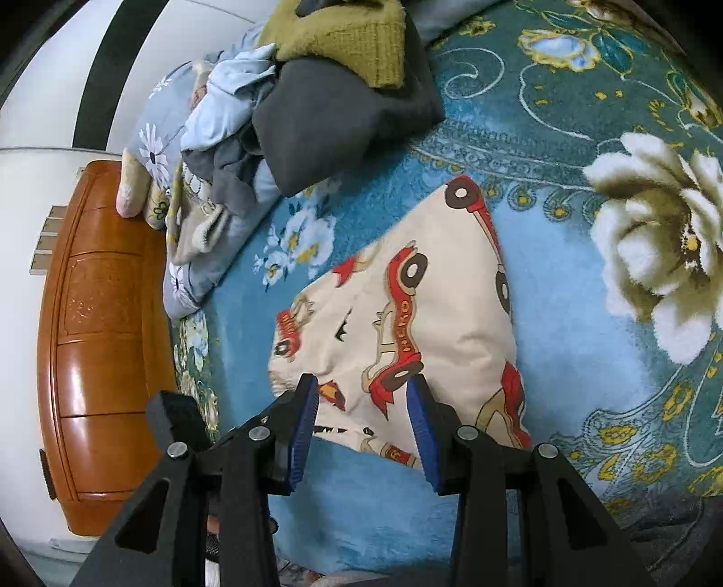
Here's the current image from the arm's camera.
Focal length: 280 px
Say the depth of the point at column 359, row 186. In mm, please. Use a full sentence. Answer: The distance from the camera to the point at column 359, row 186 is 276 millimeters.
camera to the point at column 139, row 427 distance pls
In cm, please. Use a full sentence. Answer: Measured from the camera, the point at column 139, row 427 is 64.6 centimeters away.
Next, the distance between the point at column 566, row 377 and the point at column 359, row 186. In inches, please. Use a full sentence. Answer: The 3D distance between the point at column 566, row 377 and the point at column 359, row 186 comes to 10.2 inches.
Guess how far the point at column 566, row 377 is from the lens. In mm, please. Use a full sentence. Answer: From the lens, the point at column 566, row 377 is about 142 millimeters away.
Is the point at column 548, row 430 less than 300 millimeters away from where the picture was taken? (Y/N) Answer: Y.
